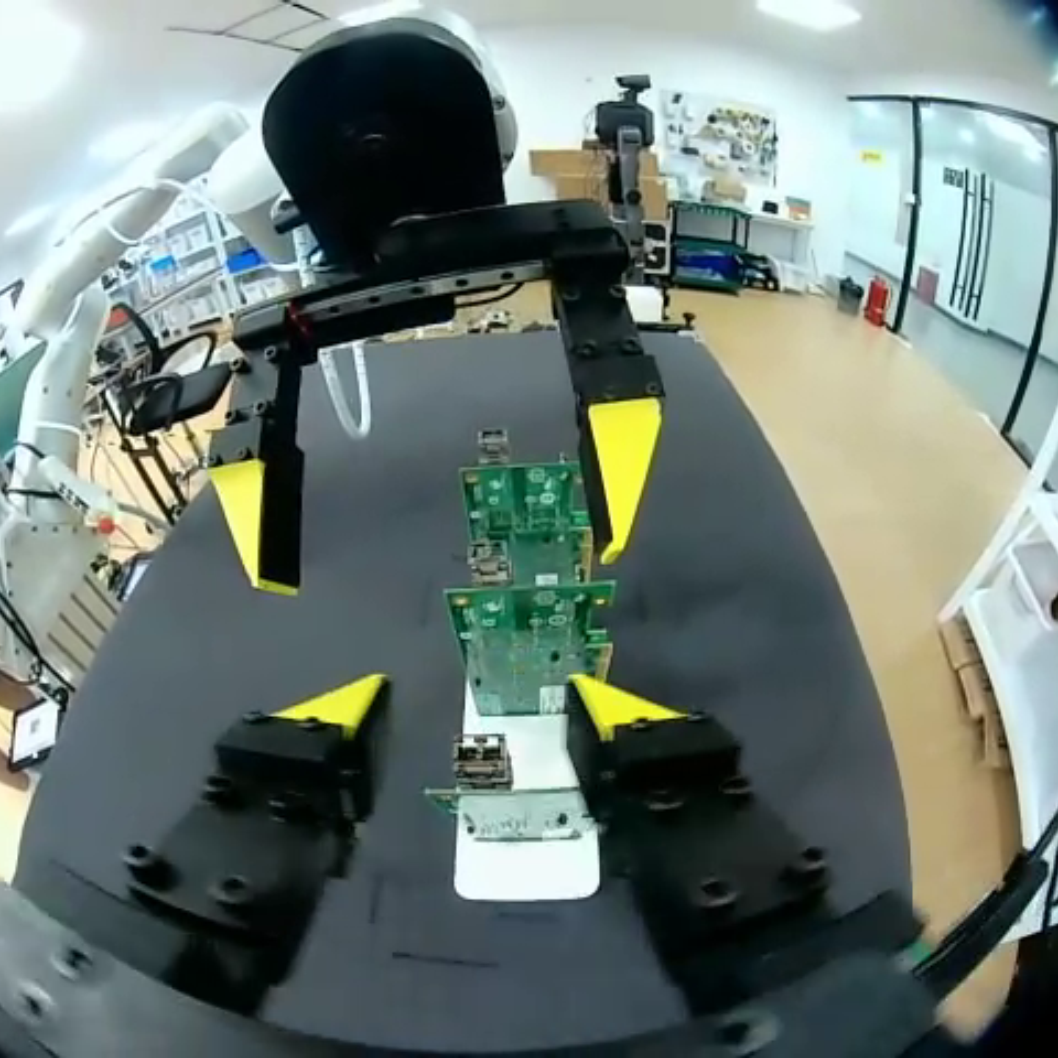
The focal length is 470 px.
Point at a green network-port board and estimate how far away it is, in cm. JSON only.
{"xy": [527, 638], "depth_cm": 19.5}
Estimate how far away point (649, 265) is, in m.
2.808
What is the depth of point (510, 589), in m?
0.174
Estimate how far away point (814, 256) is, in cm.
309.2
